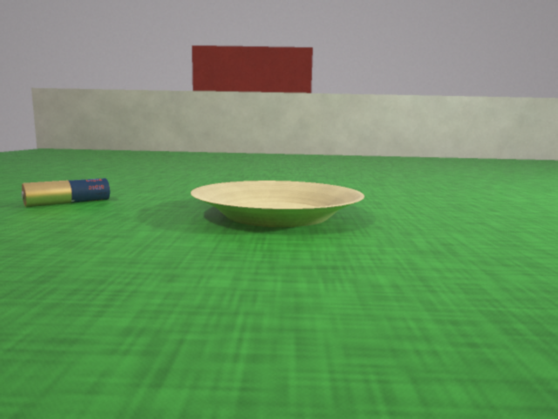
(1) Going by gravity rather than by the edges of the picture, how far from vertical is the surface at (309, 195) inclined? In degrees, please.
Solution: 61
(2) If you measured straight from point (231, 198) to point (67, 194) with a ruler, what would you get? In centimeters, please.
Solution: 15
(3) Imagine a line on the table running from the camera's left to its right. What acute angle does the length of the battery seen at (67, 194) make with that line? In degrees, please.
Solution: 39
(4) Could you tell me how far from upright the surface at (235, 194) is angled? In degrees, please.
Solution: 61
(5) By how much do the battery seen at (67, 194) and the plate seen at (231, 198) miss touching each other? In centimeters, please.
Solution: 10
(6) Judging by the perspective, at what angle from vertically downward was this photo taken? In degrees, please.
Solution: 79
